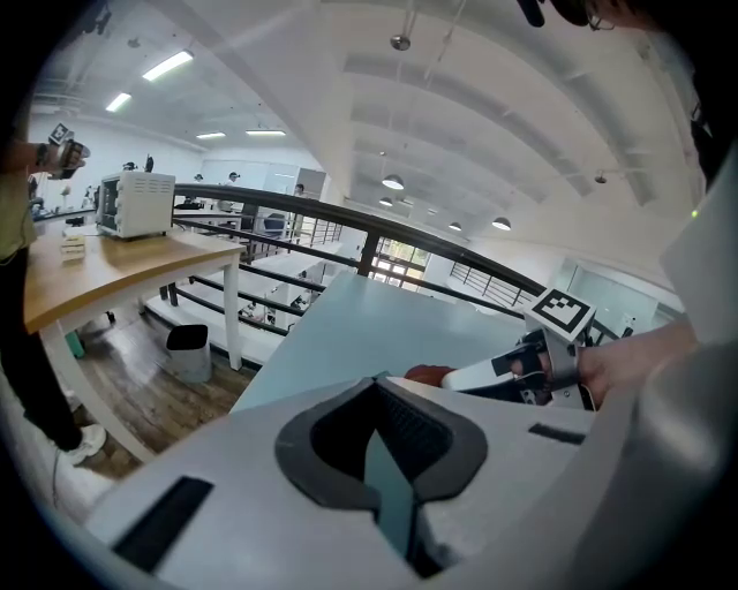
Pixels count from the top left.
- Depth of pixel (x=498, y=377) from the viewer? Reply in plain English.
- The camera's distance to pixel (x=498, y=377) comes out to 13.7 cm.
- Quick one: depth of pixel (x=458, y=212)? Reply in plain English.
- Along the camera's viewing axis, pixel (x=458, y=212) is 603.5 cm out.
- 40 cm — is pixel (x=231, y=365) closer than that to the camera? Answer yes or no.
- No.
- What distance separates pixel (x=378, y=142) from the camera? Reply in plain English.
- From where the picture was taken, pixel (x=378, y=142) is about 385.5 cm away.
- At what distance from the camera does pixel (x=503, y=233) appear? Reply in plain English.
- The camera's distance to pixel (x=503, y=233) comes out to 536.7 cm.
- Tell me the distance from the camera to pixel (x=236, y=262). Reply in plain English.
- The camera is separated from pixel (x=236, y=262) by 68.4 cm.
- how far away is pixel (x=379, y=327) from the camera in this shot
Reply in plain English.
- In this image, the depth of pixel (x=379, y=327) is roughly 38.0 cm.
